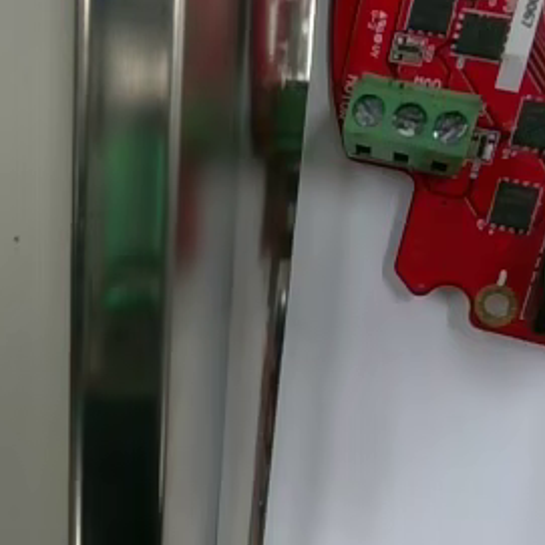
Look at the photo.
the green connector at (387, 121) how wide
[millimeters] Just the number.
15
